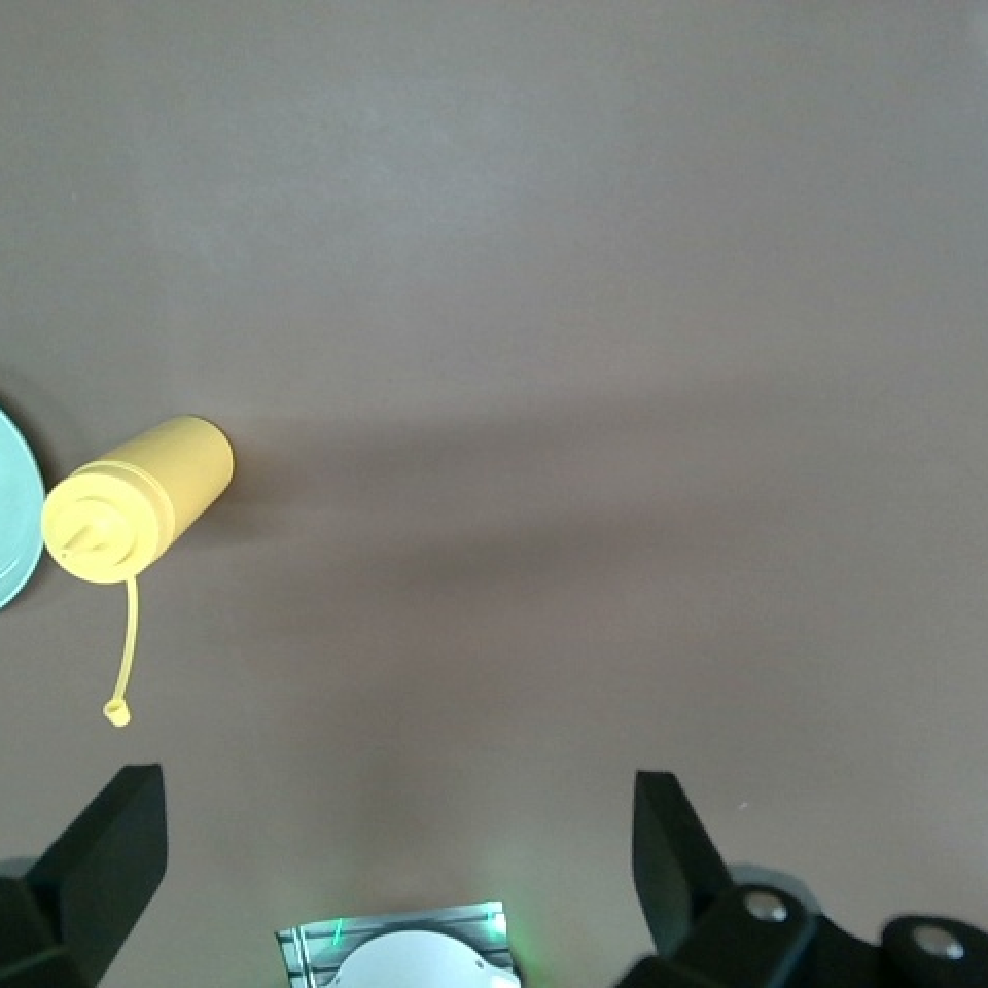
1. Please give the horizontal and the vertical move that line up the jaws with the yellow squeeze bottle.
16.3 centimetres left and 2.3 centimetres up should do it.
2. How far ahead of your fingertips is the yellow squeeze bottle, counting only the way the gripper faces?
Roughly 25.2 centimetres.
